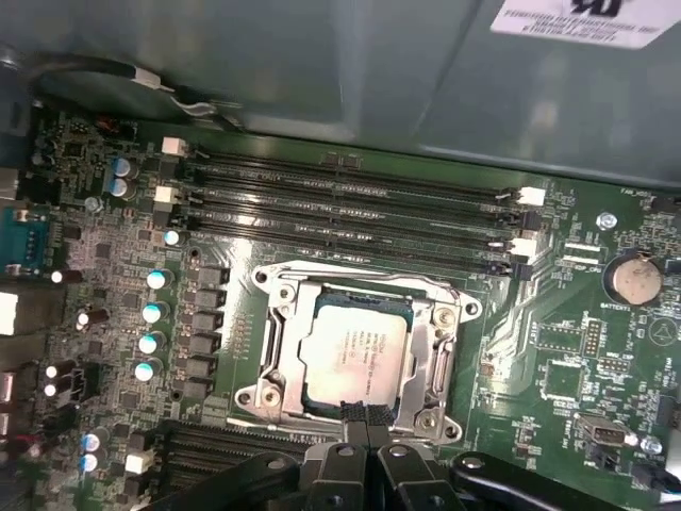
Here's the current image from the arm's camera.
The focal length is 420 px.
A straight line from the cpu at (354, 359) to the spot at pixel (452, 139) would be 99 mm long.
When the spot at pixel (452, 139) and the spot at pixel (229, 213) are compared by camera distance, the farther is the spot at pixel (229, 213).
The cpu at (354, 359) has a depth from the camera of 183 mm.
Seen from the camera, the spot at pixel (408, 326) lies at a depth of 183 mm.
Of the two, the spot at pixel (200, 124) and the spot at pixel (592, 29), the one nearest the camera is the spot at pixel (592, 29).
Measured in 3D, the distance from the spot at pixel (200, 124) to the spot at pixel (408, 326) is 129 mm.
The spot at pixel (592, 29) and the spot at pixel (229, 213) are 150 mm apart.
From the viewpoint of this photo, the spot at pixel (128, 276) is 194 mm away.
